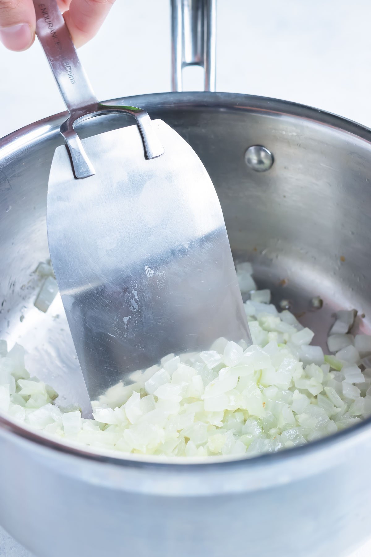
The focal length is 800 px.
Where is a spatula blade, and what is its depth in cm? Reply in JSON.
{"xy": [140, 256], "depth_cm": 35.6}
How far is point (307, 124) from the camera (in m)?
0.375
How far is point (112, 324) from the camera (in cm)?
35.1
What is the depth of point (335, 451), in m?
0.247
